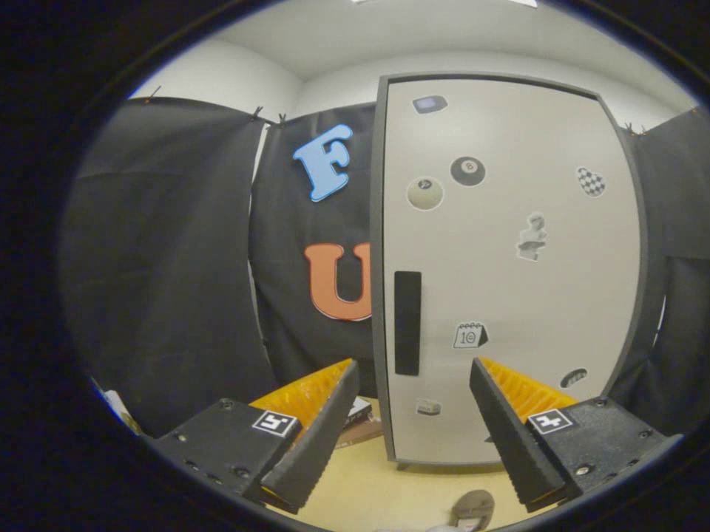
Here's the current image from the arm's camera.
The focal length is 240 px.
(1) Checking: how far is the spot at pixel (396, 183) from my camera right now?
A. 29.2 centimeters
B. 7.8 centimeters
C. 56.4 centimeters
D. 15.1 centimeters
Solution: A.
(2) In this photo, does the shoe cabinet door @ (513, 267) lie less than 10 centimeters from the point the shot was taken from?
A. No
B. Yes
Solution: A.
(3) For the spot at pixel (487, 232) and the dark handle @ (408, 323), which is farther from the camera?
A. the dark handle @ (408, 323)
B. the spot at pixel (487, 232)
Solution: A.
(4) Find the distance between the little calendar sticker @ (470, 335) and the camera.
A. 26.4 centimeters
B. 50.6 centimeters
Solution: A.
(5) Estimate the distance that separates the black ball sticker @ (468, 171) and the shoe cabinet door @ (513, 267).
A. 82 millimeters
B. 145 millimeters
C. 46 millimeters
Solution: B.
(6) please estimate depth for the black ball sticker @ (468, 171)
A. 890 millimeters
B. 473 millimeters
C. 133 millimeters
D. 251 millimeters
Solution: D.
